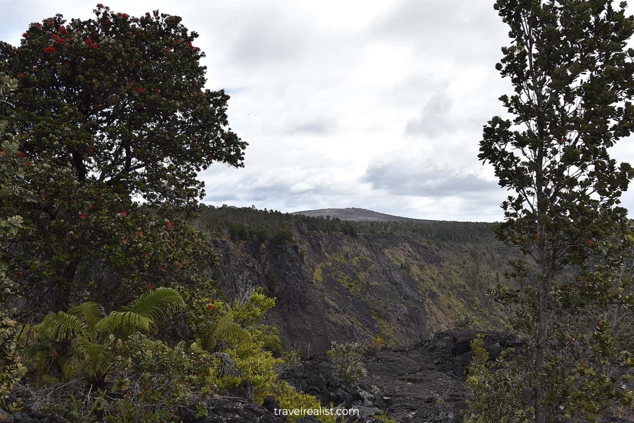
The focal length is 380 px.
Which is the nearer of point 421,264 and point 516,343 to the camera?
point 516,343

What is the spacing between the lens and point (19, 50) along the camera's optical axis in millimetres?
6707

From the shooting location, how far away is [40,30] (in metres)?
7.14

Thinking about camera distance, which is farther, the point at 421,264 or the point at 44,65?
the point at 421,264

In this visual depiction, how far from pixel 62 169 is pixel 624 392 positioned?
25.3ft

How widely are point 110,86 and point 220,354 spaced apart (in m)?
5.34

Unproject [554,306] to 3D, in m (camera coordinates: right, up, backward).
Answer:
(2.84, -1.13, -4.56)

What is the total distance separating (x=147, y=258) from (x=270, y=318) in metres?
23.9

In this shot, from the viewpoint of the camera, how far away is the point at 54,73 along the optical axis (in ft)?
22.7

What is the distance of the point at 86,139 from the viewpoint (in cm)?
643

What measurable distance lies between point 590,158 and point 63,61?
8.39 metres

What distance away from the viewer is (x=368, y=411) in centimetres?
985

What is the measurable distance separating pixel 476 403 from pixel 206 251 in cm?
551

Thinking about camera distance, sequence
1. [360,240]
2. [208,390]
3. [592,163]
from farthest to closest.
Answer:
[360,240] → [208,390] → [592,163]

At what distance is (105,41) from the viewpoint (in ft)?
22.7

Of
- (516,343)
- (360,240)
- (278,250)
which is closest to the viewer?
(516,343)

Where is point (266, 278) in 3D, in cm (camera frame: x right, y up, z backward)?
(-420, -557, -3144)

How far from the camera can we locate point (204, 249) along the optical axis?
7.64 metres

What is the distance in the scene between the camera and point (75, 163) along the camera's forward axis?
709 centimetres

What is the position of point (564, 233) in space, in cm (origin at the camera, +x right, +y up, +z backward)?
(284, -26, -436)

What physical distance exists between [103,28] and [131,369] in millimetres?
6608

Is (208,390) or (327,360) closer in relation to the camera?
(208,390)

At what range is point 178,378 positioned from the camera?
4.84m
